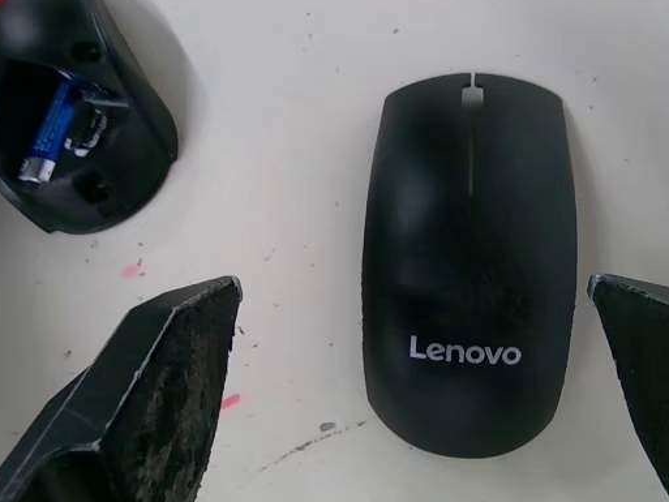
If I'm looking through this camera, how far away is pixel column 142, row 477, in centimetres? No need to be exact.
~6 cm
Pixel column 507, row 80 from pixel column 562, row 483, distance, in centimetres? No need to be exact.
~12 cm
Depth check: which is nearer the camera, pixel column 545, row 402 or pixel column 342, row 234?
pixel column 545, row 402
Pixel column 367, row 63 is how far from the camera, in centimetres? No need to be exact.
~18 cm
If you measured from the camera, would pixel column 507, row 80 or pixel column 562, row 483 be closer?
pixel column 562, row 483
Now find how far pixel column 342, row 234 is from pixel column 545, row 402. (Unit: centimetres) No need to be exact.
~8 cm
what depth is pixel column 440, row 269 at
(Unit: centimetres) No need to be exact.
~13 cm
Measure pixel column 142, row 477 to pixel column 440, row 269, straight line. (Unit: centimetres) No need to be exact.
~9 cm
